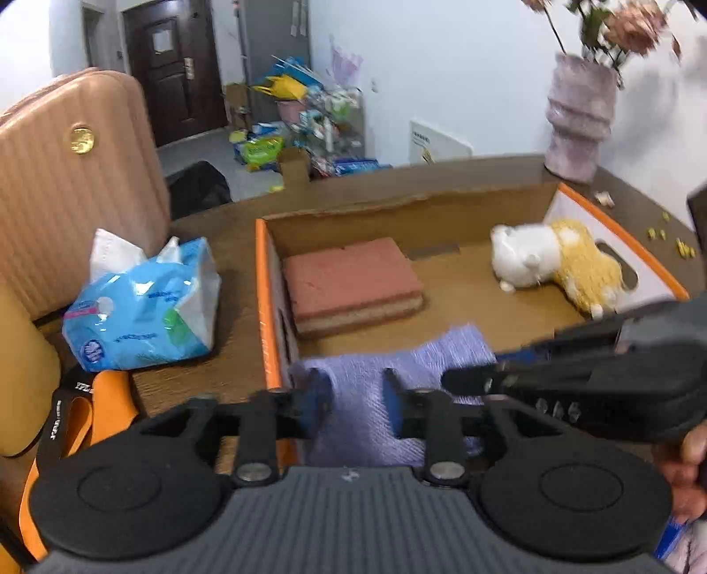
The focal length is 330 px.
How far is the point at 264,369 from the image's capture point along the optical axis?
0.778ft

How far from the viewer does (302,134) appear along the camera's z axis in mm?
2110

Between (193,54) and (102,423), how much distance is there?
4.54m

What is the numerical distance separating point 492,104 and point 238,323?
104.0cm

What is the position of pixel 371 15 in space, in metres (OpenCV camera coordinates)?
(0.096, -1.453, 1.250)

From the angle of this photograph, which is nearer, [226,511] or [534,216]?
[226,511]

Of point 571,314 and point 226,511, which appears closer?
point 226,511

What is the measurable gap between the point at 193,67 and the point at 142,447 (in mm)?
4624

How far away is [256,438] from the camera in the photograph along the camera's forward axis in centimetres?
7.3

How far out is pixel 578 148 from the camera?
44.9 centimetres

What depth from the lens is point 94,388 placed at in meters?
0.20

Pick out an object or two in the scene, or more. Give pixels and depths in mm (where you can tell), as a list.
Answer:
- purple woven cloth (356, 406)
- pink sponge (351, 281): 256 mm
- pink suitcase (66, 177)
- blue tissue pack (142, 305): 215 mm
- open cardboard box (398, 212): 291 mm
- orange strap (75, 424)

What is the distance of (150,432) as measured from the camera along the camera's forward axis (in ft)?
0.24

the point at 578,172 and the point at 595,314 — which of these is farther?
the point at 578,172

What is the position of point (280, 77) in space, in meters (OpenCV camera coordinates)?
(-0.551, -1.673, 2.085)

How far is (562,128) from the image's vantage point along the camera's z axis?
1.467 feet

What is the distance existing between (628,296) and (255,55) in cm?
286.8

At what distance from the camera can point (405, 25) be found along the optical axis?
107.5cm
